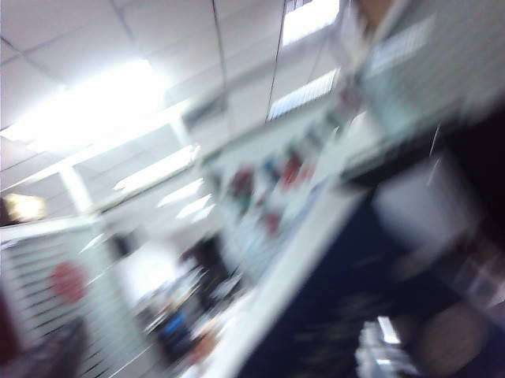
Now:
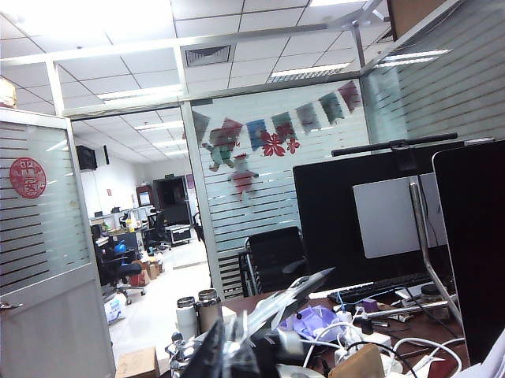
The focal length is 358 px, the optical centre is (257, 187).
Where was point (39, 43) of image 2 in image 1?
[53, 155]
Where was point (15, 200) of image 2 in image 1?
[63, 306]
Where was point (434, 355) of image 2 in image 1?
out of view
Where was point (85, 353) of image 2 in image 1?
out of view
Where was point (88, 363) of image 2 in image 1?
out of view
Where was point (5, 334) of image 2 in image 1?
out of view
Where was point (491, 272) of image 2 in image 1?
out of view
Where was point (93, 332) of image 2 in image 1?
out of view
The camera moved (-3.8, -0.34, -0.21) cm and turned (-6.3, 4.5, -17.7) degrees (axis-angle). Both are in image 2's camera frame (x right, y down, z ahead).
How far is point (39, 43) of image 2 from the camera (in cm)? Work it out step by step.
Match in image 1: (53, 155)
Lens distortion: small
Without the rotation = (53, 155) rotated by (6.3, -4.5, 17.7) degrees = (36, 43)
Disparity in x = 36 - 39 = -3 px, too small to triangulate
Depth by eye: about 285.4 cm
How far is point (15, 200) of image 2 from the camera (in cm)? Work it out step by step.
Match in image 1: (63, 306)
Lens distortion: small
Without the rotation = (63, 306) rotated by (6.3, -4.5, 17.7) degrees = (8, 199)
Disparity in x = 8 - 15 = -7 px, too small to triangulate
Depth by eye: about 204.8 cm
